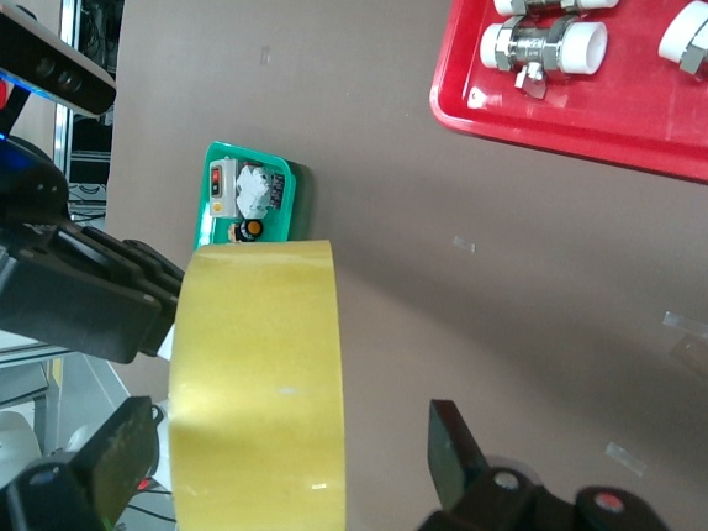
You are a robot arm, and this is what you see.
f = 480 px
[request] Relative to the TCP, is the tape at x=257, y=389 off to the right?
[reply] Nope.
